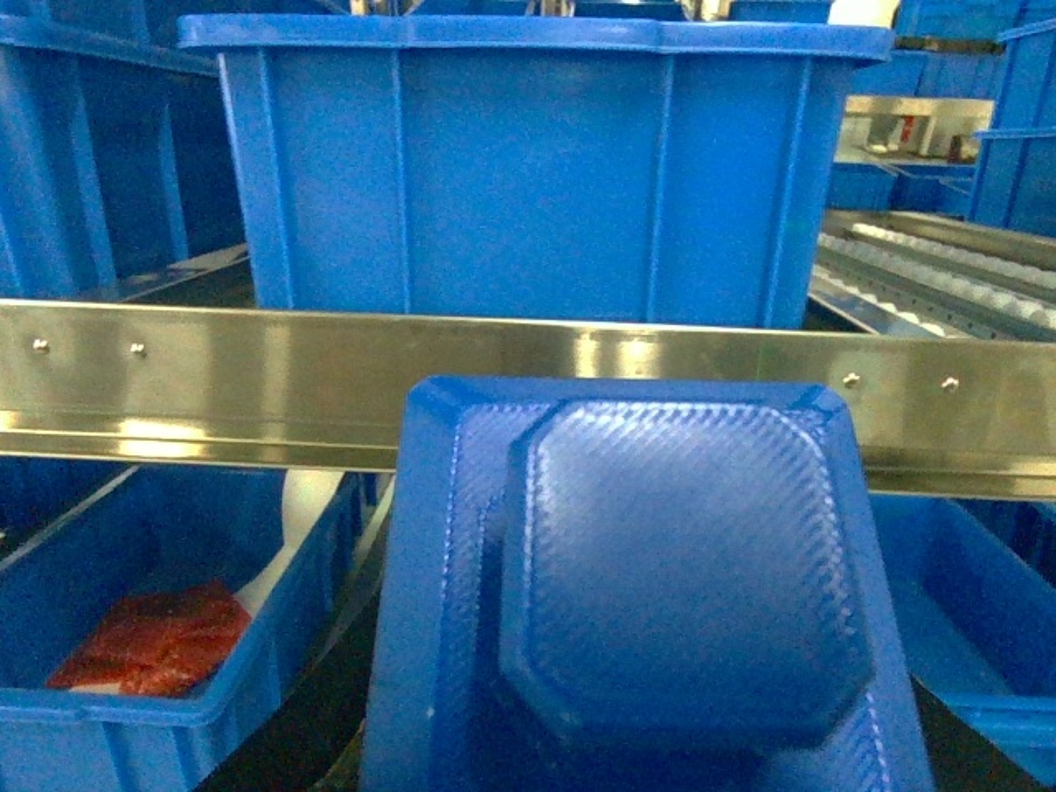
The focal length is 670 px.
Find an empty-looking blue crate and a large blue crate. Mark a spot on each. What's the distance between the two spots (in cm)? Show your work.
Empty-looking blue crate: at (545, 659), depth ≈ 6.1 cm
Large blue crate: at (119, 188), depth ≈ 42.8 cm
Offset in the image plane ≈ 32.0 cm
Depth offset = 42.8 − 6.1 = 36.7 cm
Straight-line distance = √(offset in the image plane² + depth offset²) = √(32.0² + 36.7²) = 48.7 cm
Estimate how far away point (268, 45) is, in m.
0.31
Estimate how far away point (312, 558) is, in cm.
84.6
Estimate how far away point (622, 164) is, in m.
0.34
